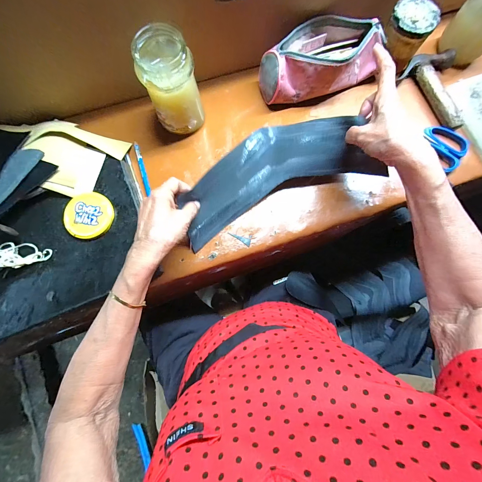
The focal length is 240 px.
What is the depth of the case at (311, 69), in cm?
40.3
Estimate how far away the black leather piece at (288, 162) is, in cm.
36.4
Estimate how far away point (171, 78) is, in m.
0.322
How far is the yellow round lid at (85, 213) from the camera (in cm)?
35.9
